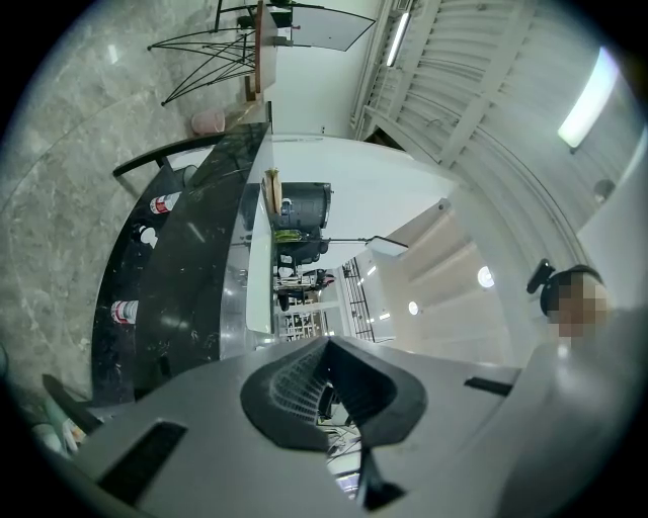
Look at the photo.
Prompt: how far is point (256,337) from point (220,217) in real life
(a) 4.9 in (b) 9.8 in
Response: (b)

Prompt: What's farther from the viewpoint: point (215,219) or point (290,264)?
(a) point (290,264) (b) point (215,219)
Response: (a)

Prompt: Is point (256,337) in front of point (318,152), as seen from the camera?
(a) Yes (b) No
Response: (a)

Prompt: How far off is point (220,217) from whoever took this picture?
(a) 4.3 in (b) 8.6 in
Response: (b)

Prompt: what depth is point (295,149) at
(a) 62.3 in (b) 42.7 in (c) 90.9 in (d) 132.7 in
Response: (b)

